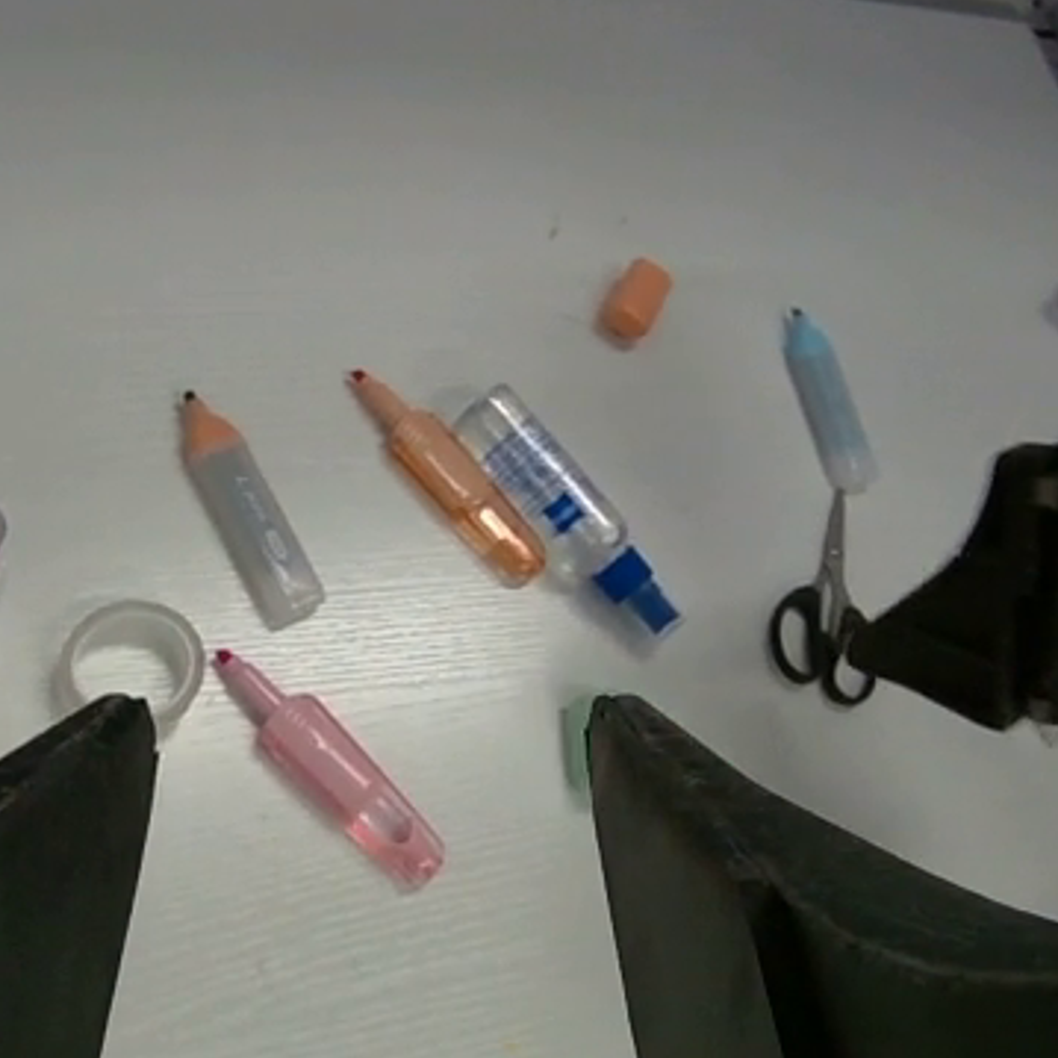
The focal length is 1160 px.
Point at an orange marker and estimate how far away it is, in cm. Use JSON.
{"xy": [419, 440], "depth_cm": 49.3}
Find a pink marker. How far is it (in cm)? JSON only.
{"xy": [307, 747], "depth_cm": 42.8}
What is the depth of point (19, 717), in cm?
40.7
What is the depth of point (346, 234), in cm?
53.3
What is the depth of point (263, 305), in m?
0.504
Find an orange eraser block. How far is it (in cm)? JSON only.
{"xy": [635, 299], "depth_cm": 56.1}
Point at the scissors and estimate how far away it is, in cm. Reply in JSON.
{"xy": [826, 614], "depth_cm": 55.1}
